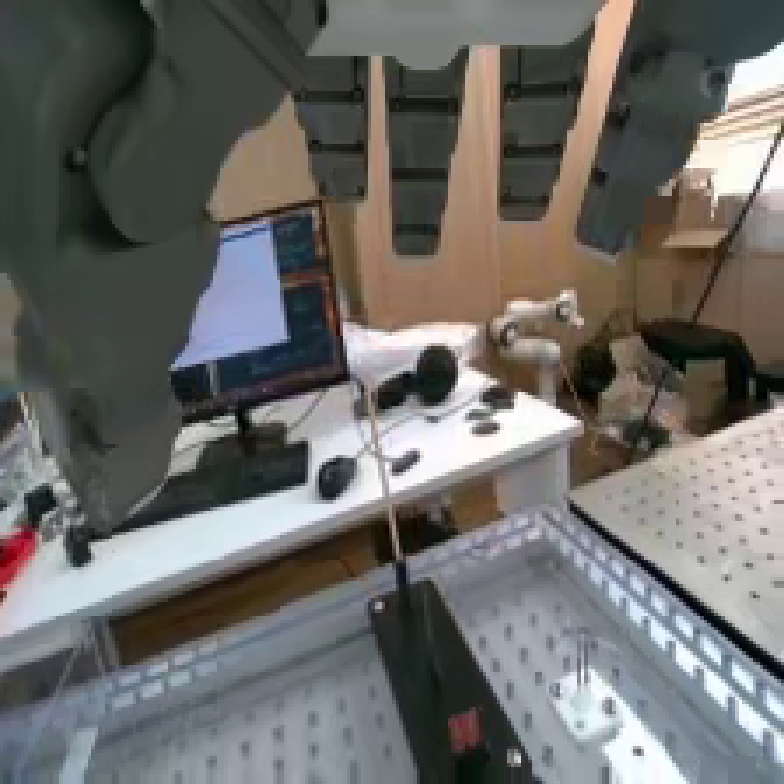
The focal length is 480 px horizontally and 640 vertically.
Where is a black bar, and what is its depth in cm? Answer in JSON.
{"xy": [435, 673], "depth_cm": 37.0}
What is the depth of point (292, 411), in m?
1.300
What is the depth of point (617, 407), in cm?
248.8
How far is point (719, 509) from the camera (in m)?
0.497
